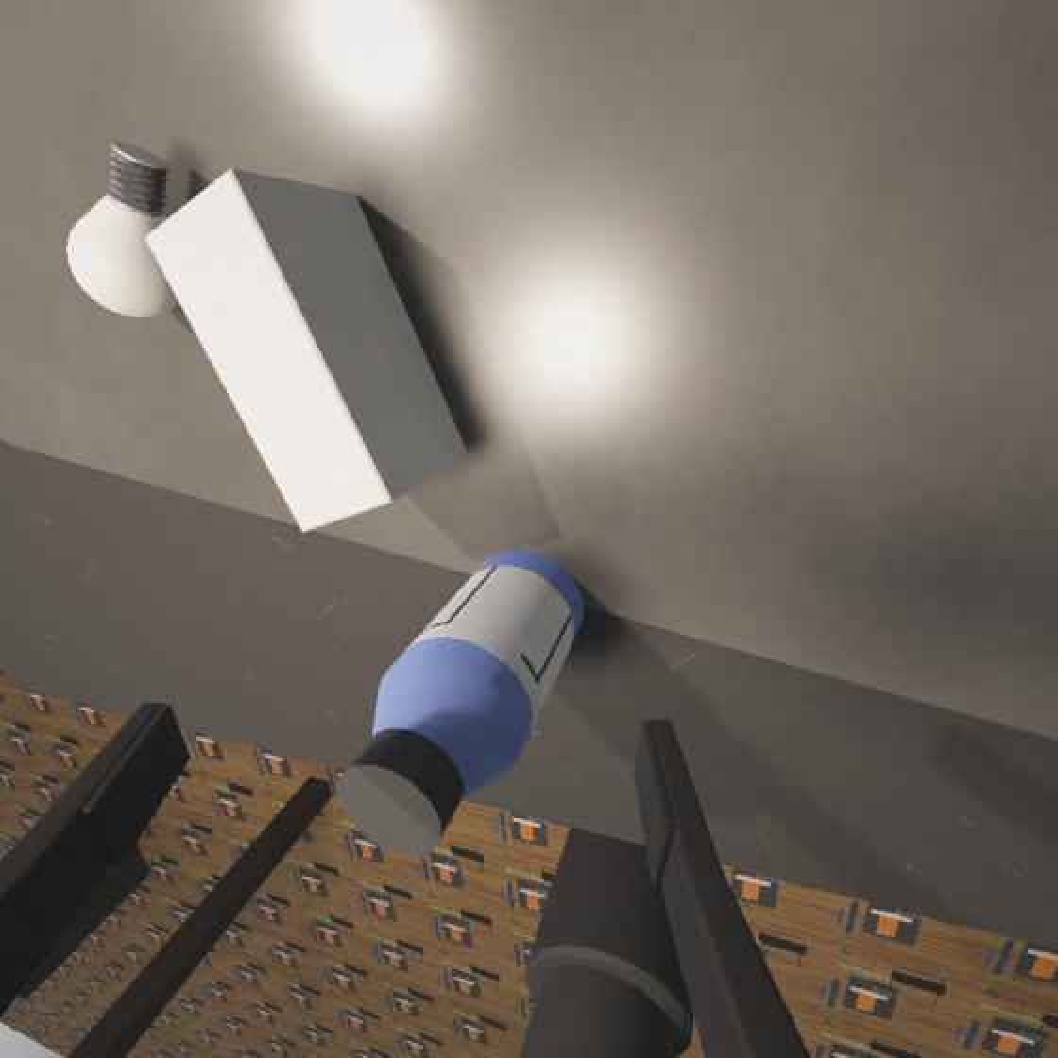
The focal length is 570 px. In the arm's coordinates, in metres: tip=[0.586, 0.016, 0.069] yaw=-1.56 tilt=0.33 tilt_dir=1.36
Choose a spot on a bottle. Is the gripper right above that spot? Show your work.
Bottle: at (461, 699)
Where the gripper would land: (567, 519)
Gap right in the picture ≈ -0.006 m
Gap up in the picture ≈ -0.022 m
Picture right, in the arm's axes = (cos(yaw), sin(yaw)) = (cos(-1.56), sin(-1.56)) = (0.011, -1.000)
Picture up, in the arm's axes = (-sin(yaw), cos(yaw)) = (1.000, 0.011)
Move = gap right * picture right + gap up * picture up = -0.006 * (0.011, -1.000) + (-0.022) * (1.000, 0.011) = (-0.022, 0.006) m
Target = tip + move = (0.586, 0.016) + (-0.022, 0.006) = (0.564, 0.022) m
Length of the move = sqrt((-0.022)^2 + 0.006^2) = 0.023 m
Lined up (within 0.02 m)? 0.023 >= 0.02, so no
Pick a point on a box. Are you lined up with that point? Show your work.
Box: at (308, 341)
Where the gripper would land: (567, 519)
Gap right in the picture ≈ -0.063 m
Gap up in the picture ≈ 0.066 m
Picture right, in the arm's axes = (cos(yaw), sin(yaw)) = (cos(-1.56), sin(-1.56)) = (0.011, -1.000)
Picture up, in the arm's axes = (-sin(yaw), cos(yaw)) = (1.000, 0.011)
Move = gap right * picture right + gap up * picture up = -0.063 * (0.011, -1.000) + 0.066 * (1.000, 0.011) = (0.065, 0.064) m
Target = tip + move = (0.586, 0.016) + (0.065, 0.064) = (0.651, 0.080) m
Length of the move = sqrt(0.065^2 + 0.064^2) = 0.091 m
Lined up (within 0.02 m)? 0.091 >= 0.02, so no
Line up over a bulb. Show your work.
Bulb: at (119, 238)
Where the gripper would land: (567, 519)
Gap right in the picture ≈ -0.157 m
Gap up in the picture ≈ 0.092 m
Picture right, in the arm's axes = (cos(yaw), sin(yaw)) = (cos(-1.56), sin(-1.56)) = (0.011, -1.000)
Picture up, in the arm's axes = (-sin(yaw), cos(yaw)) = (1.000, 0.011)
Move = gap right * picture right + gap up * picture up = -0.157 * (0.011, -1.000) + 0.092 * (1.000, 0.011) = (0.090, 0.158) m
Target = tip + move = (0.586, 0.016) + (0.090, 0.158) = (0.676, 0.174) m
Length of the move = sqrt(0.090^2 + 0.158^2) = 0.182 m
Already lined up (within 0.02 m)? 0.182 >= 0.02, so no
